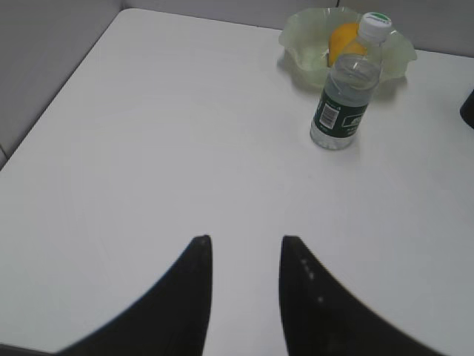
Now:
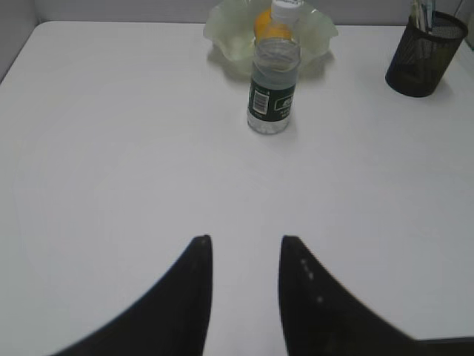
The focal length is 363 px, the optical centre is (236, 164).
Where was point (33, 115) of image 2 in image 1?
[108, 95]
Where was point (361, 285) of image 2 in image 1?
[409, 323]
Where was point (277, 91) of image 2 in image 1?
[348, 108]
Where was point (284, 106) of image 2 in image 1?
[353, 124]
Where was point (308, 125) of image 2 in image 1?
[372, 147]
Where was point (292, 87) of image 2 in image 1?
[364, 106]
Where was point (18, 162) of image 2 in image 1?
[89, 137]
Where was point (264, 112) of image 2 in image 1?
[331, 126]
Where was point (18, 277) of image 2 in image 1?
[75, 246]
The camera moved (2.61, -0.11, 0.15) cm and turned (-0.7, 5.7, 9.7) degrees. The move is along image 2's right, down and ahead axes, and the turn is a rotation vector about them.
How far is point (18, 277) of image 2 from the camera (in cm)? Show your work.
Match in image 1: (75, 246)
Lens distortion: small
Corrected for the turn = (75, 246) rotated by (0.7, -5.7, -9.7) degrees = (47, 276)
Parallax in x = 47 − 18 = 29 px
Pixels from centre = 47 − 236 = -189 px
Depth = (focal length × move right − pixels from centre × move ahead) ÷ parallax = (363 × 2.61 − (-189) × 0.15) ÷ 29 = (947.43 − (-28.35)) ÷ 29 = 975.78 ÷ 29 = 33.6 cm
